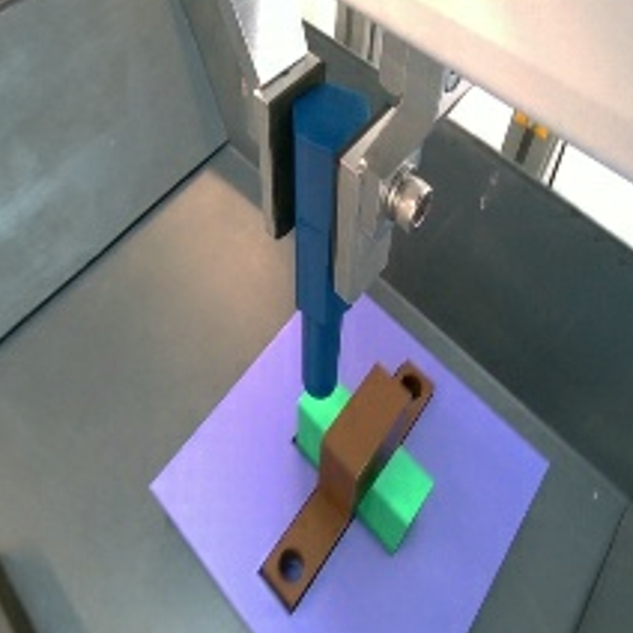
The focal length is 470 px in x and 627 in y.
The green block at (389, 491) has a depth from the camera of 31.2 centimeters.
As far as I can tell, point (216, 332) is 49.1 centimeters from the camera.
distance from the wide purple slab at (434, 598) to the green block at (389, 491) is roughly 7.8 centimeters
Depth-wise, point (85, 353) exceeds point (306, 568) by 14.2 centimeters.
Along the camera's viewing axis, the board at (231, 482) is 36.6 centimeters out.
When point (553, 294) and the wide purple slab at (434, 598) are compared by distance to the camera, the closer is the wide purple slab at (434, 598).
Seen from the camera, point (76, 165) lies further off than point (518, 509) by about 14.7 centimeters.
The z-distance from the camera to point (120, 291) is 51.0 centimeters.
